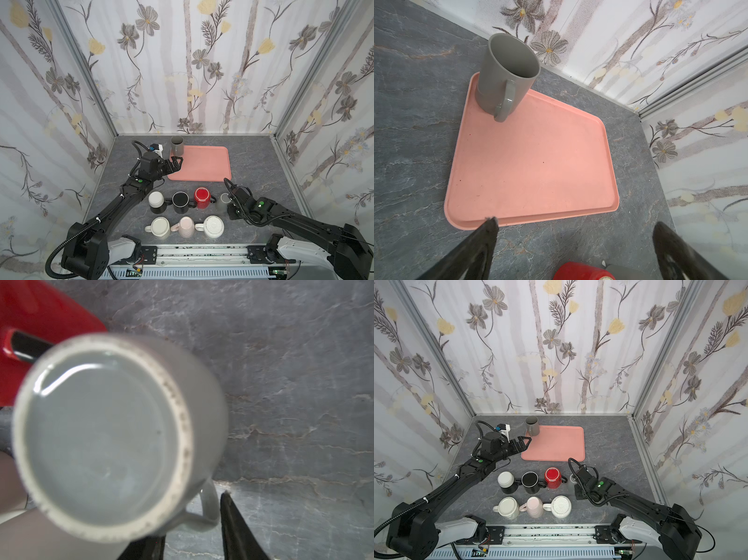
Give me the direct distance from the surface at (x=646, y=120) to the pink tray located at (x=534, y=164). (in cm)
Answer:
Best guess: 72.1 cm.
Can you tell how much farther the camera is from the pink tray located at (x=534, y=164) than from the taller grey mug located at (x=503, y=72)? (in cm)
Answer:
Looks like 9.6 cm.
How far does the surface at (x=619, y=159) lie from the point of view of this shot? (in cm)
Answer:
51.4 cm or so.
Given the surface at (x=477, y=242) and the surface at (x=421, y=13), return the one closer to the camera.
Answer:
The surface at (x=477, y=242) is nearer.
